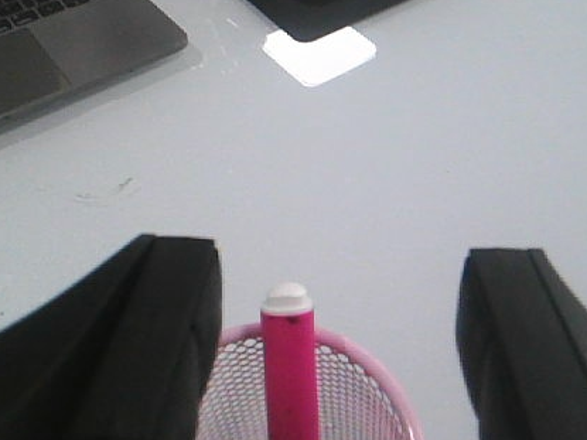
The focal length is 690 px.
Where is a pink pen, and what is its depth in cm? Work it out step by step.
Position in the image: (286, 310)
Edges: (266, 385), (315, 383)
Span in the image = √((315 - 266)² + (385 - 383)²) = 49 px
Real span ≈ 1.4 cm
Distance = focal length × real span / span in the image = 690 × 1.4 / 49 = 19.7 cm
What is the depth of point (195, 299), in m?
0.10
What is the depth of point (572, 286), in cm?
33.7
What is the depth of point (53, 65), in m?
0.46
